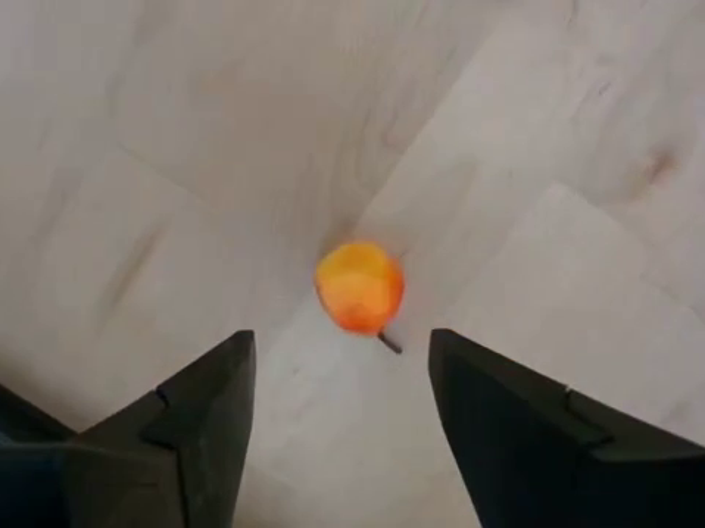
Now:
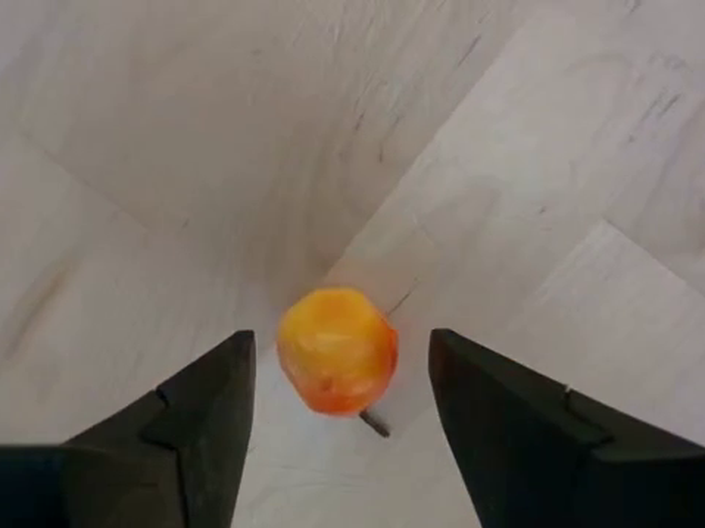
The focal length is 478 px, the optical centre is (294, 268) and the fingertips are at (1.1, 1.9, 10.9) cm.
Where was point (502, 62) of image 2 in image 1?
[475, 65]
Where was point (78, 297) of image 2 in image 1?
[162, 262]
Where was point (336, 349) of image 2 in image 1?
[359, 286]
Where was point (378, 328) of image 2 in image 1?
[390, 271]
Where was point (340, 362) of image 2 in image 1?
[362, 294]
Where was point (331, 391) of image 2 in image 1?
[356, 315]
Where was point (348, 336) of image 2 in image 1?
[367, 277]
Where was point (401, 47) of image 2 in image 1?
[397, 59]
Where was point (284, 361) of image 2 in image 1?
[321, 296]
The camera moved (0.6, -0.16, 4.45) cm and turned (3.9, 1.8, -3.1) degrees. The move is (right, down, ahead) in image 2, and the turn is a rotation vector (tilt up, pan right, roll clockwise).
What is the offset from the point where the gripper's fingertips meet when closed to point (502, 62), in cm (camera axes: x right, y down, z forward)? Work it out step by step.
Same point in image 1: (475, 65)
Lens distortion: small
With the camera's turn undone = (475, 65) rotated by (-3.9, -1.8, 3.1) degrees = (463, 114)
Shift in y = 114 - 62 = 52 px
Pixels from centre = 114 - 268 = -154 px
Depth = (focal length × move down - pixels from centre × move ahead) / shift = (478 × (-0.16) - (-154) × 4.45) / 52 = (-76.48 - (-685.3)) / 52 = 608.82 / 52 = 11.7 cm
Right of the camera = (x - centre x) × depth / focal length = (502 - 294) × 11.7 / 478 = 5.1 cm
Down from the camera = (y - centre y) × depth / focal length = (62 - 268) × 11.7 / 478 = -5.0 cm
Offset = (right, down, depth) - fingertips = (5.1, -5.0, 11.7) - (1.1, 1.9, 10.9) = (4.0, -6.9, 0.8) cm
Between the fingers? no
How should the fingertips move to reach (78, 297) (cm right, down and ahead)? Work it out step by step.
Same point in image 1: (162, 262)
Lens distortion: small
With the camera's turn undone = (162, 262) rotated by (-3.9, -1.8, 3.1) degrees = (145, 287)
Shift in x = 145 - 78 = 67 px
Pixels from centre = 145 - 294 = -149 px
Depth = (focal length × move right - pixels from centre × move ahead) / shift = (478 × 0.6 - (-149) × 4.45) / 67 = (286.8 - (-663.05)) / 67 = 949.85 / 67 = 14.2 cm
Right of the camera = (x - centre x) × depth / focal length = (78 - 294) × 14.2 / 478 = -6.4 cm
Down from the camera = (y - centre y) × depth / focal length = (297 - 268) × 14.2 / 478 = 0.9 cm
Offset = (right, down, depth) - fingertips = (-6.4, 0.9, 14.2) - (1.1, 1.9, 10.9) = (-7.5, -1.0, 3.3) cm
Between the fingers? no
